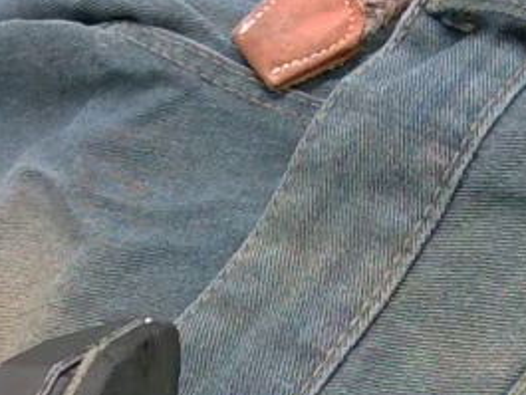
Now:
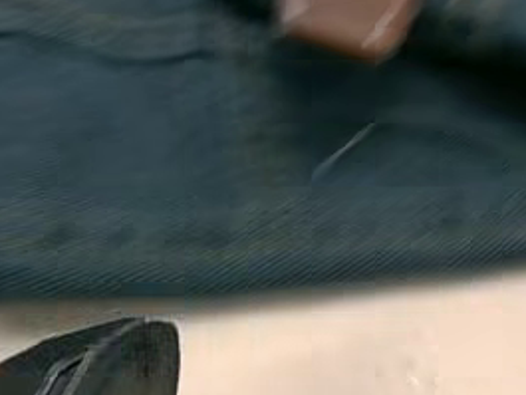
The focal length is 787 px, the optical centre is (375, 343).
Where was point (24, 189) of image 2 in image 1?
out of view
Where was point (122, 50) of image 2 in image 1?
hidden
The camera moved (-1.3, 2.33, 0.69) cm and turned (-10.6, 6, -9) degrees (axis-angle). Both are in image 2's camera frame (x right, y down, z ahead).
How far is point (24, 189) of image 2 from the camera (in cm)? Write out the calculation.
In image 1: out of view, so can't triangulate
Depth ≈ 18.3 cm
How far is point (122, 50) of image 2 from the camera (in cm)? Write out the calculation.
In image 1: hidden, so can't triangulate
Depth ≈ 20.8 cm
